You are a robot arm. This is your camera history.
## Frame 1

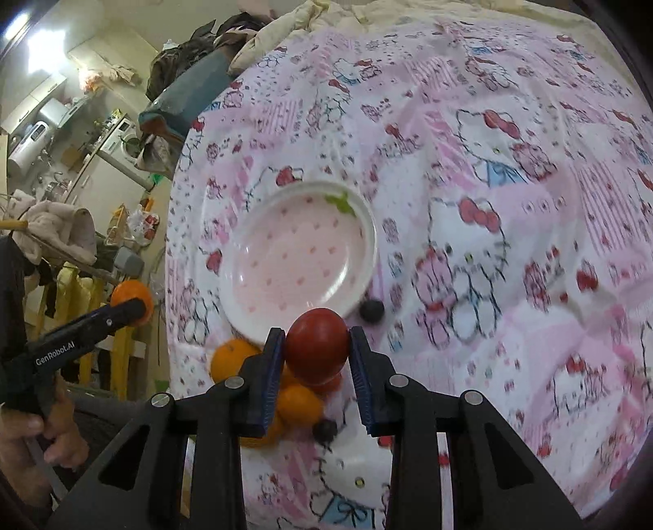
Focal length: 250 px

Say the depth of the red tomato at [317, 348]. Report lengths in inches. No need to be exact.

4 in

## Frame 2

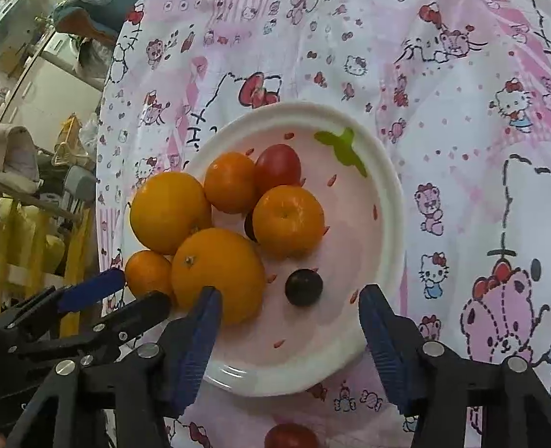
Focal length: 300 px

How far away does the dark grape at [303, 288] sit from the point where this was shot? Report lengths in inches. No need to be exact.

7 in

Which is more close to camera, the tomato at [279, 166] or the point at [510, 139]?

the point at [510, 139]

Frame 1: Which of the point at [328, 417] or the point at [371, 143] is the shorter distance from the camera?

the point at [328, 417]

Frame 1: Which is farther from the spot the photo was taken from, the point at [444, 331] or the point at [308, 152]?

the point at [308, 152]

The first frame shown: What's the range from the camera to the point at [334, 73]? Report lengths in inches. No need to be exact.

15 in

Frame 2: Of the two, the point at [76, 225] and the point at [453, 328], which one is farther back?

the point at [76, 225]

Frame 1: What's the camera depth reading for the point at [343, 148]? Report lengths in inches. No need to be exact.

12 in

